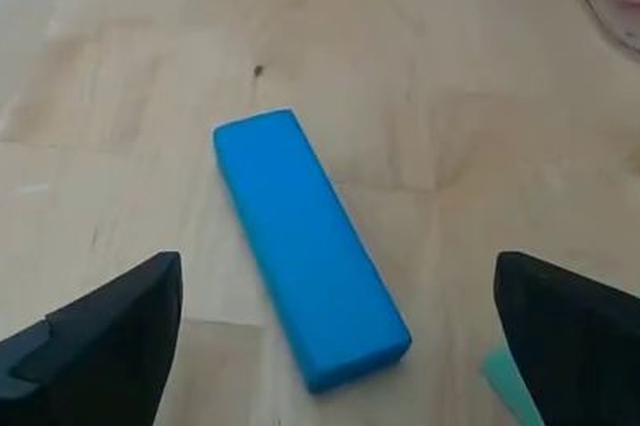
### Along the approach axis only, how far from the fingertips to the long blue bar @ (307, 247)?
2.0 centimetres

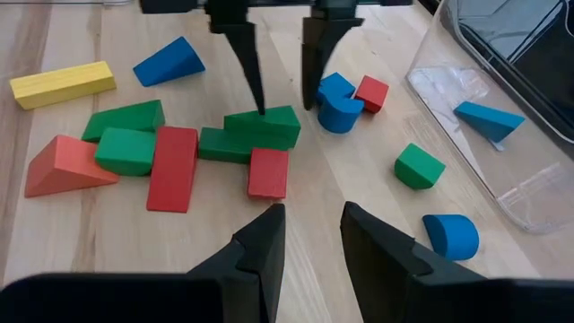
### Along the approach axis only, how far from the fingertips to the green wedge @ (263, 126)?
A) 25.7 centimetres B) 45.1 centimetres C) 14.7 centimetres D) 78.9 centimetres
C)

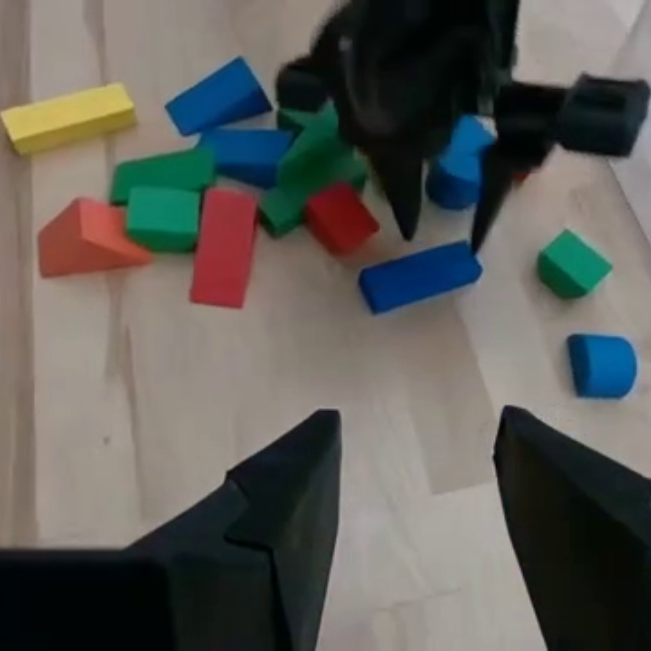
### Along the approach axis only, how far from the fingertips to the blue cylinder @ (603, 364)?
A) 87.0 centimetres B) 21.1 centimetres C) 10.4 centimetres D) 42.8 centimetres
B)

